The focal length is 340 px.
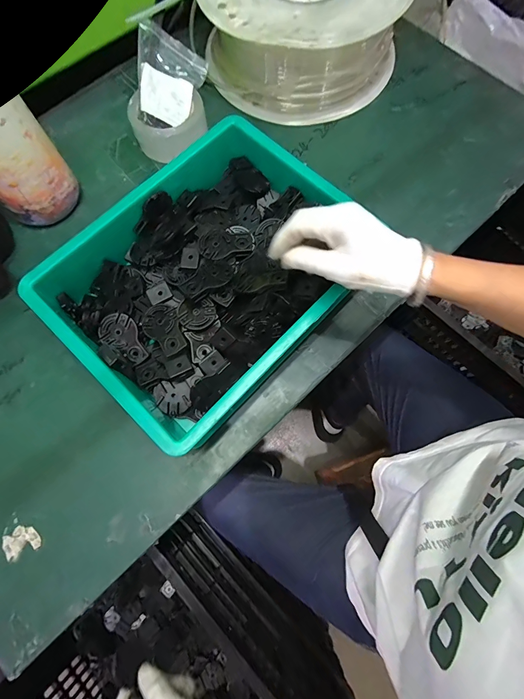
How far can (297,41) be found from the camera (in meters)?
0.43

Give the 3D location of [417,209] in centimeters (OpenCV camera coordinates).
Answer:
(23.0, -20.7, 50.5)

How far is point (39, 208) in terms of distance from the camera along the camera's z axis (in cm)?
44.1

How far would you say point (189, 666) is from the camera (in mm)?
656

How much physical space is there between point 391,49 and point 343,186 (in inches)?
9.52

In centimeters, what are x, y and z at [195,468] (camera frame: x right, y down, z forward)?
(-7.8, 14.0, 40.2)

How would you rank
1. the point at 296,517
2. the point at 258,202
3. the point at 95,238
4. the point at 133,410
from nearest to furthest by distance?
the point at 133,410
the point at 95,238
the point at 258,202
the point at 296,517

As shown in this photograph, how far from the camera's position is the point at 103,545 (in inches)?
14.70

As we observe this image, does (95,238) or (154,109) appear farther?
(154,109)

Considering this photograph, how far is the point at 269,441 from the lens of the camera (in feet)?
3.65

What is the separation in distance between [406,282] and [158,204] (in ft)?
1.00

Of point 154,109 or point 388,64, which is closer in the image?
point 154,109

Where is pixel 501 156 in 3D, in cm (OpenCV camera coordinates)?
(35.6, -28.7, 50.9)

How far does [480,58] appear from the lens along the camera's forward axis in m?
1.21

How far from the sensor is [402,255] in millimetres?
287

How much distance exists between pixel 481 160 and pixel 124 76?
575 mm

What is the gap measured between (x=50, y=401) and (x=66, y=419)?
3.2cm

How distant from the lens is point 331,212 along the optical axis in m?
0.30

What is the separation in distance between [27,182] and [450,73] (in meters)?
0.66

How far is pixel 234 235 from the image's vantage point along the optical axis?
0.41m

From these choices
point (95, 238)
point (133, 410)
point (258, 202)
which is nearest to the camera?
point (133, 410)

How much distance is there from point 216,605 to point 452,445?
17.14 inches

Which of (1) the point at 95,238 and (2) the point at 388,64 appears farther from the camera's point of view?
(2) the point at 388,64
